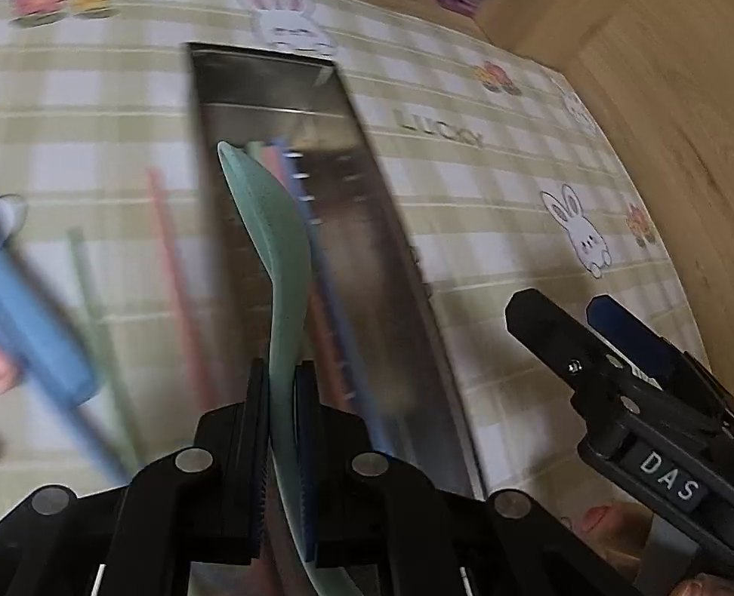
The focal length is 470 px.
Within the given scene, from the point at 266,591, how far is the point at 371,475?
0.422 feet

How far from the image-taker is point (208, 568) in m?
0.156

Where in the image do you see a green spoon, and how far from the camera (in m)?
(272,250), 0.130 m

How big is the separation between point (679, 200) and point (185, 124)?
1.935 feet

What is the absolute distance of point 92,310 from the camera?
17.3 centimetres

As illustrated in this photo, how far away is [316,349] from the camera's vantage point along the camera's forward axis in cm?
21.9

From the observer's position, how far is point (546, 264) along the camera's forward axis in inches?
13.67

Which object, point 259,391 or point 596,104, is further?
point 596,104

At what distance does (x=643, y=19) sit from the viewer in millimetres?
478

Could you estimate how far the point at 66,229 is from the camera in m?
0.180

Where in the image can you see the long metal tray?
(390, 295)

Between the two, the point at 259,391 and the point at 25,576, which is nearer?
the point at 25,576

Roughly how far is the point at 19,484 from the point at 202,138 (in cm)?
19.5

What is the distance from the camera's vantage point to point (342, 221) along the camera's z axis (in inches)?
10.28

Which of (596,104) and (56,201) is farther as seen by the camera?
(596,104)

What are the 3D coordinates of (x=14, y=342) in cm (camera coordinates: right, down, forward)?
(-13.2, 2.1, 14.0)

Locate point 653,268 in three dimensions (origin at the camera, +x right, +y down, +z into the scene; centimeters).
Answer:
(34.1, -2.4, 47.3)

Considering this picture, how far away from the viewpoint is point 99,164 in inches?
7.89

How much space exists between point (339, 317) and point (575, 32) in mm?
580
